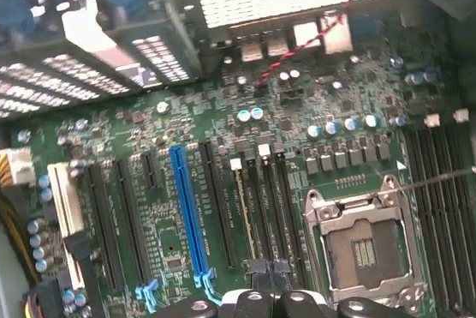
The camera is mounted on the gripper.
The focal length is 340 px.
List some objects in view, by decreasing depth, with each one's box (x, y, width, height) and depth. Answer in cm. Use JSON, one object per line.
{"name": "black memory slot", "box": [405, 132, 44, 182], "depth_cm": 23.8}
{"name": "black memory slot", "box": [431, 128, 45, 185], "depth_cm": 23.8}
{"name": "black memory slot", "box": [275, 153, 32, 135], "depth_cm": 23.7}
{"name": "black memory slot", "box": [416, 129, 46, 185], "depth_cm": 23.7}
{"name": "black memory slot", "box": [247, 159, 27, 102], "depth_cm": 23.7}
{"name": "black memory slot", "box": [261, 159, 28, 100], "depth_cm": 23.7}
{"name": "blue expansion slot", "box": [170, 146, 42, 142], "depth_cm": 23.2}
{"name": "black memory slot", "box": [84, 164, 41, 127], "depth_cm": 23.1}
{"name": "black memory slot", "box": [114, 159, 38, 125], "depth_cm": 23.1}
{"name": "black memory slot", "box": [199, 142, 37, 126], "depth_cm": 23.0}
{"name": "black expansion slot", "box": [140, 153, 24, 37], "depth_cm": 22.9}

